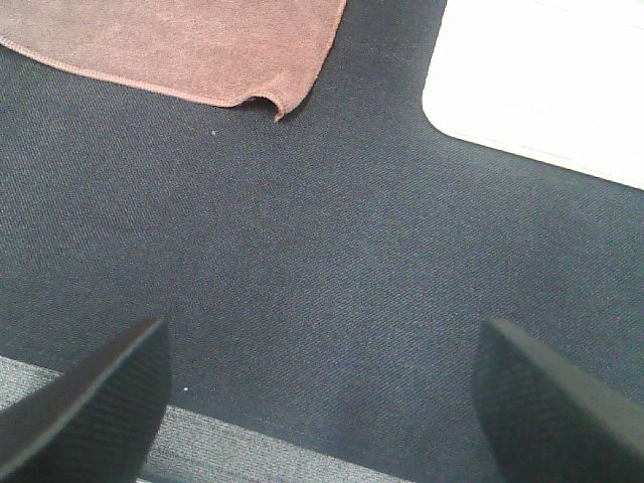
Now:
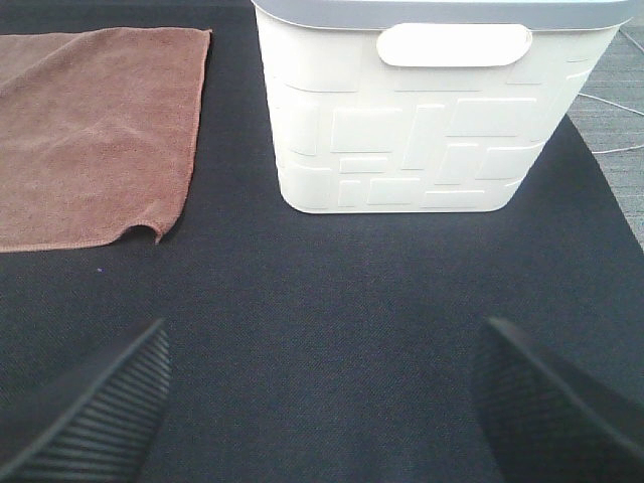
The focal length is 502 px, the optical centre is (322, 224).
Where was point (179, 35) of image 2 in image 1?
out of view
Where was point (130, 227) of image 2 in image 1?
[253, 97]
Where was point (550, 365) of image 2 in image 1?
on the gripper
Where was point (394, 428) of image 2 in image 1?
[471, 397]
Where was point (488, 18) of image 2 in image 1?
out of view
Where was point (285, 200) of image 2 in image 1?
[423, 110]
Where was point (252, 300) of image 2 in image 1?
[358, 214]
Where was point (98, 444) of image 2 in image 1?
on the gripper
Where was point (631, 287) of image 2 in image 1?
out of view
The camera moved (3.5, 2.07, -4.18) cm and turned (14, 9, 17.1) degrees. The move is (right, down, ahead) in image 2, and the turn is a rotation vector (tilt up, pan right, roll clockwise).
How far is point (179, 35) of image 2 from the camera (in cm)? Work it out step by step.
Match in image 1: out of view, so can't triangulate
Estimated depth ≈ 61.6 cm
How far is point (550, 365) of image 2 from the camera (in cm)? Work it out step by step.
Match in image 1: it moves with the camera, so can't triangulate
Estimated depth ≈ 9.3 cm
